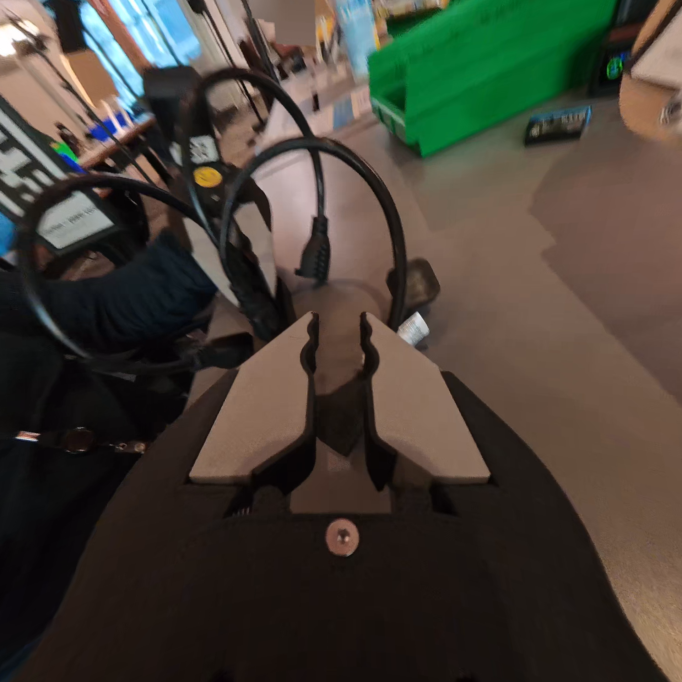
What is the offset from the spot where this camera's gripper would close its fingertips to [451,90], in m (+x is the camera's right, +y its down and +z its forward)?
(0.133, -0.285, 0.190)

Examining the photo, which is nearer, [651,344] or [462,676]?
[462,676]

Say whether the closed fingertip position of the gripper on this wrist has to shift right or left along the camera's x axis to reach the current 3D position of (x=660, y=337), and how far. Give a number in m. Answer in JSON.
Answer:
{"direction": "right", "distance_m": 0.185}

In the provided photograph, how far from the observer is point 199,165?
0.944ft

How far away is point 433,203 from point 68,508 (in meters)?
0.489

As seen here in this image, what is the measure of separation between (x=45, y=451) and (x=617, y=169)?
0.605 metres

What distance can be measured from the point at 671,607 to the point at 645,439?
67mm

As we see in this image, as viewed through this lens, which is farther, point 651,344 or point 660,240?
point 660,240

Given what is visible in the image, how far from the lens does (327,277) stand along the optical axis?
0.315 metres

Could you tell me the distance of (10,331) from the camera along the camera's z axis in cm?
35.5

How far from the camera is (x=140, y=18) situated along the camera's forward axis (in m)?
4.233

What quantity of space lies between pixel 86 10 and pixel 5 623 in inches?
241.41

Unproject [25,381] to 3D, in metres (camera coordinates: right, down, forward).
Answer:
(-0.344, 0.044, 0.312)

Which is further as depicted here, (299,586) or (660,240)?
(660,240)

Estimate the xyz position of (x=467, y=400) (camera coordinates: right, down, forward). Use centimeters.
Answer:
(3.7, 1.7, 8.3)

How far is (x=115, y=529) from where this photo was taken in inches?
2.12

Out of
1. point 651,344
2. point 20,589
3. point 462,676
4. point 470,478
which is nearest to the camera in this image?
point 462,676

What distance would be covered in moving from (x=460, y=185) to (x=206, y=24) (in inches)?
261.84

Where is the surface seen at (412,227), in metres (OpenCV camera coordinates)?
(0.078, -0.125, 0.315)

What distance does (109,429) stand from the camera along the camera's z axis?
0.331 metres

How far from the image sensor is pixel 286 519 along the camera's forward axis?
0.052 meters

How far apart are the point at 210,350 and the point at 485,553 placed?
238mm

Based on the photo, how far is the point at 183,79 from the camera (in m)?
0.213

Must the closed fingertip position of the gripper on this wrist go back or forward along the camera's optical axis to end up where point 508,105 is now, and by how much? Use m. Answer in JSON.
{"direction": "forward", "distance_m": 0.215}

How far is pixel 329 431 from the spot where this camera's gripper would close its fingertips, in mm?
94

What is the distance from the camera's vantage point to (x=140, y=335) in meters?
0.467

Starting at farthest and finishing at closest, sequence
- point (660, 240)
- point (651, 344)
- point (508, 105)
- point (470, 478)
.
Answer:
point (508, 105), point (660, 240), point (651, 344), point (470, 478)
